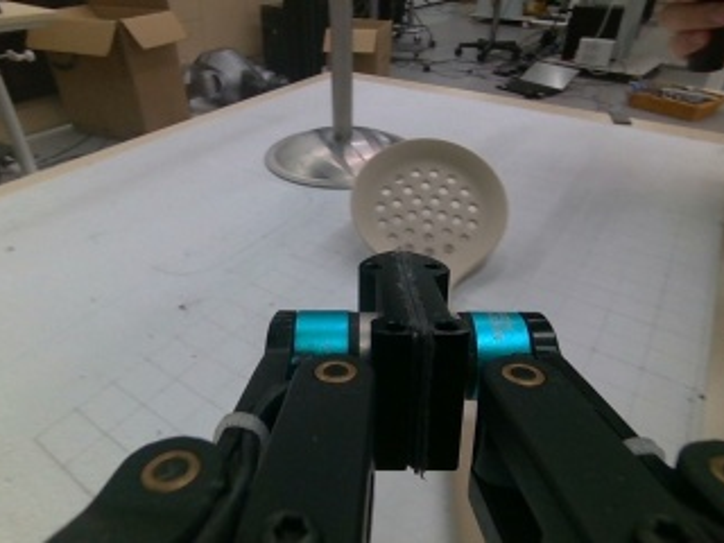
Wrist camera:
Please tell me the depth of the point at (367, 75) as seen from the camera.
(a) 228cm
(b) 129cm
(c) 73cm
(d) 402cm
(c) 73cm
Which of the point at (657, 98) and the point at (89, 299) is at the greater distance from the camera?
(a) the point at (657, 98)
(b) the point at (89, 299)
(a) the point at (657, 98)
Depth to the point at (643, 356), please.
(a) 18cm
(b) 26cm
(c) 8cm
(d) 12cm
(b) 26cm
What's the distance to the point at (154, 46) from the camera position?
(a) 281cm
(b) 197cm
(b) 197cm
Is the distance from the camera to the point at (378, 59) greater than the distance to the point at (537, 35)?
(a) Yes
(b) No
(b) No
What is the true 3D distance from the point at (89, 299) to the point at (367, 75)?
(a) 57cm
(b) 31cm
(a) 57cm
